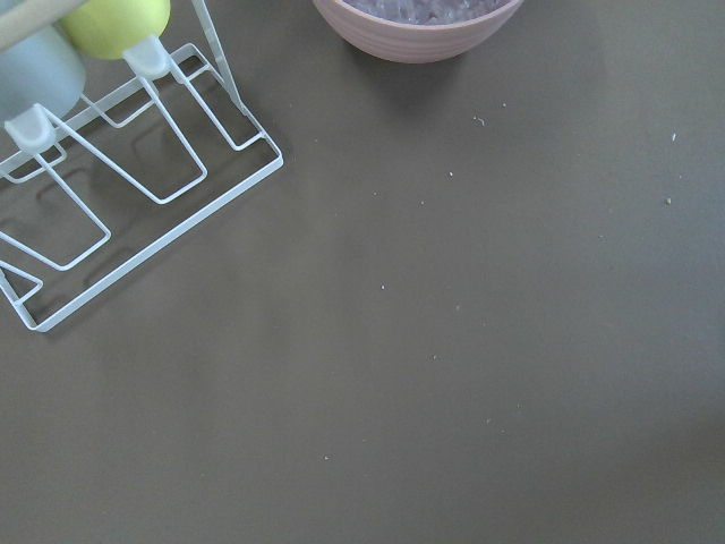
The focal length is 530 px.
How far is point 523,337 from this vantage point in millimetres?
405

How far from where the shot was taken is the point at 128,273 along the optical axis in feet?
1.34

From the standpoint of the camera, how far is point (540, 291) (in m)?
0.41

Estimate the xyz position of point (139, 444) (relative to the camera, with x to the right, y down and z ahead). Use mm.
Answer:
(-160, 122, 379)

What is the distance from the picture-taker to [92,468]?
1.227 ft

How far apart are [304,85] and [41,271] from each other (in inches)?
10.13

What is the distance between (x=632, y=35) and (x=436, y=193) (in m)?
0.24

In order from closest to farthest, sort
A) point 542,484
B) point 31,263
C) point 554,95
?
1. point 542,484
2. point 31,263
3. point 554,95

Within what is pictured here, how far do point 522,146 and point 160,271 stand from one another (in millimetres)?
311

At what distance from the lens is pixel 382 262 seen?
0.42 m

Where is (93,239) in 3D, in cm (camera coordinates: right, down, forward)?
(-21.1, -2.8, 41.2)

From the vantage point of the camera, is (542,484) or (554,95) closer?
(542,484)

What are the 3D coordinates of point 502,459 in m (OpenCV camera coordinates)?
(0.102, 0.134, 0.384)

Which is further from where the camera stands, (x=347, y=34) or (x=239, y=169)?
(x=239, y=169)

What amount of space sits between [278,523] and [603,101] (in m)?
0.43

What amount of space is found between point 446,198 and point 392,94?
0.10 meters

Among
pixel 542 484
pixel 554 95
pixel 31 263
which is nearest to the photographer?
pixel 542 484

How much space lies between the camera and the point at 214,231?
0.42 metres

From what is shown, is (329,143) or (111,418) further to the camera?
(329,143)

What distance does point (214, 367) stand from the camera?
0.39m

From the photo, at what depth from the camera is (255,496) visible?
0.37 meters

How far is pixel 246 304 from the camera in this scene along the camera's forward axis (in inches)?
15.93

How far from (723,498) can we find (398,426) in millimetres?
243
